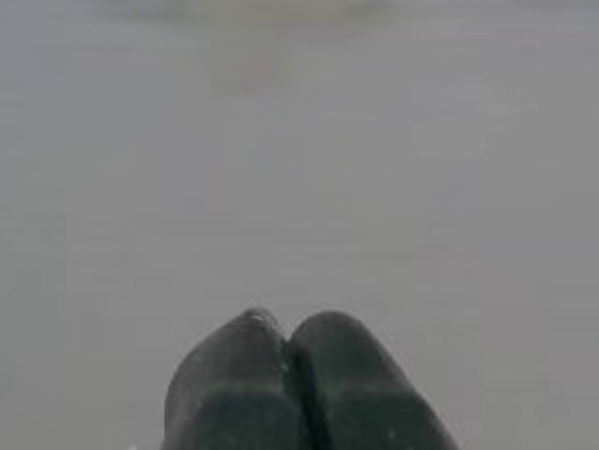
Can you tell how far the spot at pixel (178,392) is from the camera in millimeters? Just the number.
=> 84
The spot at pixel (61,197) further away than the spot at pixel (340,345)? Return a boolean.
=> true
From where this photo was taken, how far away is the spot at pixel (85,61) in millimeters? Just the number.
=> 393
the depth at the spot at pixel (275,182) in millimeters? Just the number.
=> 406
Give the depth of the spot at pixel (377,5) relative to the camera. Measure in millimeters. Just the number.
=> 370
